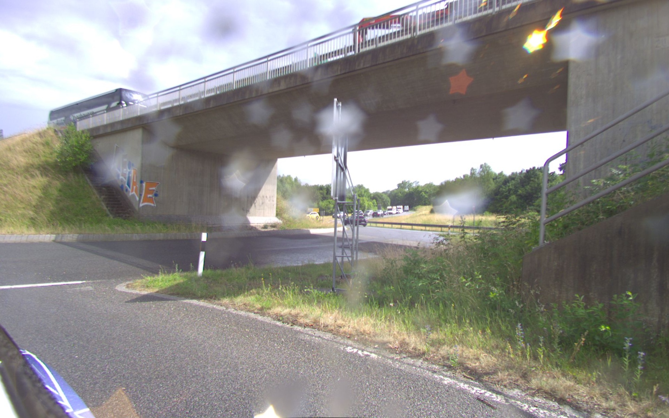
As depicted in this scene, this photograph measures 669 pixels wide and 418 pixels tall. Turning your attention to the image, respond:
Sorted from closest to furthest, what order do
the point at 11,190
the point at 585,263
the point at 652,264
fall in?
1. the point at 652,264
2. the point at 585,263
3. the point at 11,190

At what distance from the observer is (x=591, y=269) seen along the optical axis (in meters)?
4.33

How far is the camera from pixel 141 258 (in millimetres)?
10545

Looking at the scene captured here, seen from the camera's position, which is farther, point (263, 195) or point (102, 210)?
point (263, 195)

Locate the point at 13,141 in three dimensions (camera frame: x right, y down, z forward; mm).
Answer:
(-21716, -4444, 23887)

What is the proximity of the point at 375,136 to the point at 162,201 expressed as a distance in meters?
13.7

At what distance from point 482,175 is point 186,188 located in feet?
217

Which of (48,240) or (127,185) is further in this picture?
(127,185)

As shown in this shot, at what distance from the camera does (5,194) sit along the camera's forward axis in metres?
18.0

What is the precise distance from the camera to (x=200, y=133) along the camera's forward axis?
62.7 feet

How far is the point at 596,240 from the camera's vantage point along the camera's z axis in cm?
435

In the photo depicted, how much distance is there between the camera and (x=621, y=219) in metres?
4.16

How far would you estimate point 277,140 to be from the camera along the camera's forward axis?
1919 centimetres

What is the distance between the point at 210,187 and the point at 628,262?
2360 centimetres

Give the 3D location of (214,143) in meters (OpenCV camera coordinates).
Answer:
(-6.63, -3.63, 20.13)

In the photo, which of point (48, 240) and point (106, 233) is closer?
point (48, 240)

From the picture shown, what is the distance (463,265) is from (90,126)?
88.2 ft

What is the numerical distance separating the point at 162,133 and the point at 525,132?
19.6 metres

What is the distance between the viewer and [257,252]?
13206mm

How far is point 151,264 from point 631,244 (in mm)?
10201

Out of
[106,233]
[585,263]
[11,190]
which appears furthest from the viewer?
[11,190]

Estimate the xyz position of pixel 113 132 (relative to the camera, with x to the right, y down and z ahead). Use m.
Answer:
(-13.64, -4.59, 21.93)

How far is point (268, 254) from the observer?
1256 centimetres
